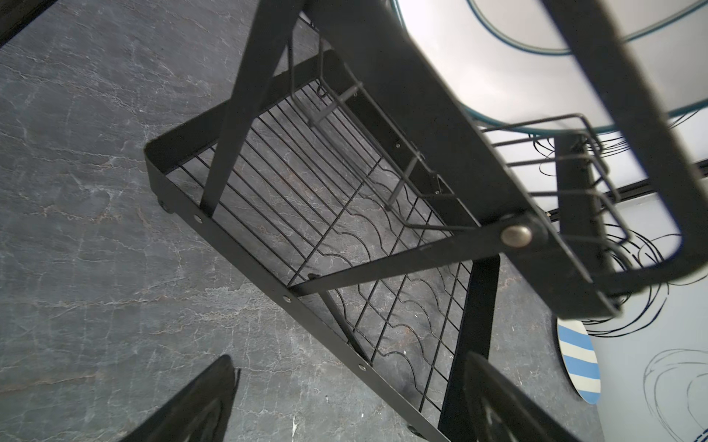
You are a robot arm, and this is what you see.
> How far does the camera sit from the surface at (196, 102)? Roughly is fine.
28 cm
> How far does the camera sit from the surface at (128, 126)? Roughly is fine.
24 cm
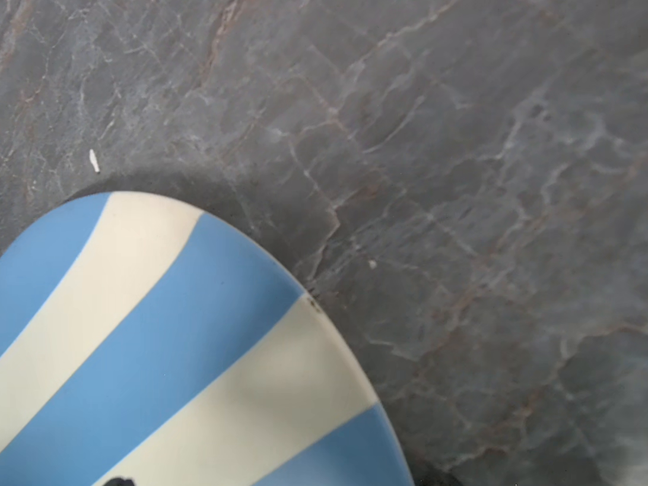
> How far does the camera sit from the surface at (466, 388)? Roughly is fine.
9 cm
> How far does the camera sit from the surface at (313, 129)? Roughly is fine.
11 cm
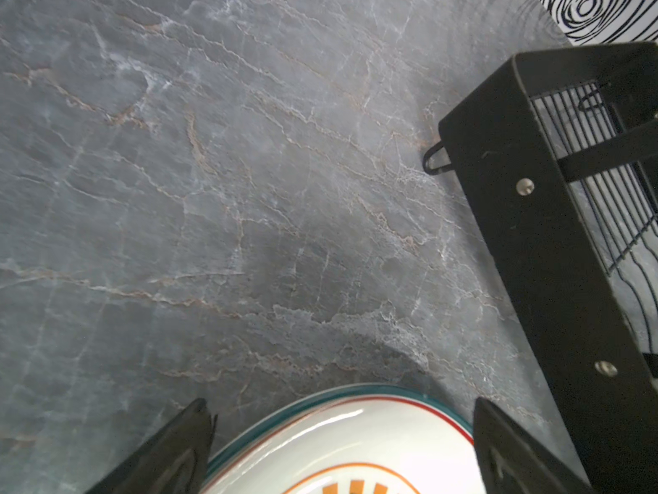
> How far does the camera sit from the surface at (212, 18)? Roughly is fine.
15 cm
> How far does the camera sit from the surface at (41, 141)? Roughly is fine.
11 cm
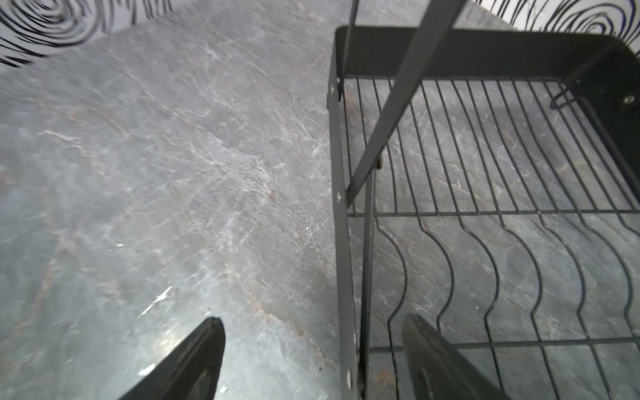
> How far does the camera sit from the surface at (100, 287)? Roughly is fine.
18 cm
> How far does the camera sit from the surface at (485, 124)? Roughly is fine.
25 cm
